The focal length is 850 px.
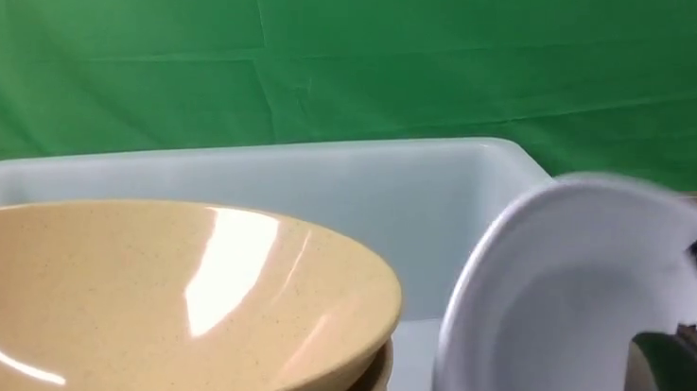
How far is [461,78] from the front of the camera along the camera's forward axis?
30.29 inches

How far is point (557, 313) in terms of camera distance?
1.124 feet

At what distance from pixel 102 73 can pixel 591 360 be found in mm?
547

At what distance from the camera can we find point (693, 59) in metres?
0.773

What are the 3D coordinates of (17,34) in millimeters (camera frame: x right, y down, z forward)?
(-284, -139, 746)

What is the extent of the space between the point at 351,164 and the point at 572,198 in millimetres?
411

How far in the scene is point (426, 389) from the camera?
644 mm

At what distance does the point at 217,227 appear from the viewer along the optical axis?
0.446 metres

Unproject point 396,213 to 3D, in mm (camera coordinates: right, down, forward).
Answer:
(42, 16, 739)

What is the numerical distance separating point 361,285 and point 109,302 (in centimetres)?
13.5

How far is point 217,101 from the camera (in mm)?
768

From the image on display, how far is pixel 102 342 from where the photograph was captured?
41.3cm

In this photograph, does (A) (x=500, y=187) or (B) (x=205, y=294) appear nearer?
(B) (x=205, y=294)

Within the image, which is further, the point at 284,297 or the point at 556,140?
the point at 556,140

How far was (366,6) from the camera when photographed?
74.3 cm

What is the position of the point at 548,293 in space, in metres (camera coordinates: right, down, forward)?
(0.080, 0.039, 0.340)

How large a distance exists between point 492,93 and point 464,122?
36 mm

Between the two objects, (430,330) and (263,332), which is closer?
(263,332)

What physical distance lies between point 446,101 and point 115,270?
41.7 cm

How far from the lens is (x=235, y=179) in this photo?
72.4cm

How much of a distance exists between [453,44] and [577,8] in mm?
115
